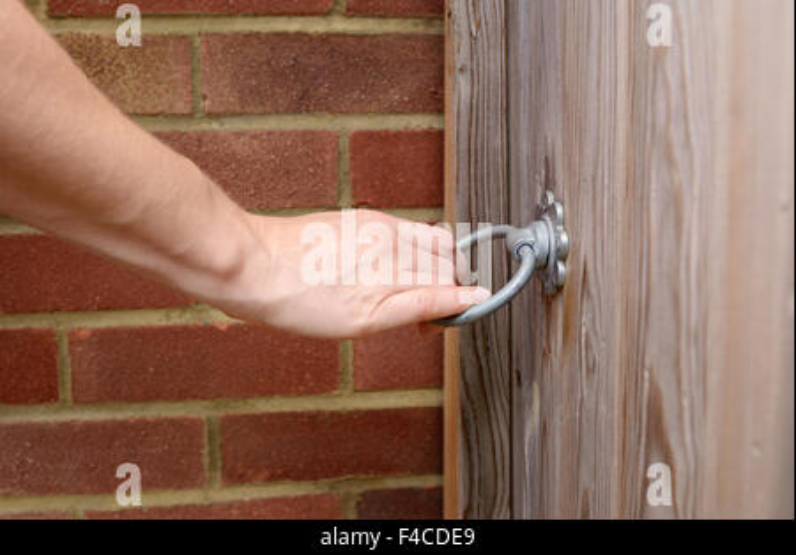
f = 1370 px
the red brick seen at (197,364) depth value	110.8 cm.
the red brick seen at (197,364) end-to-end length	21.5 cm.
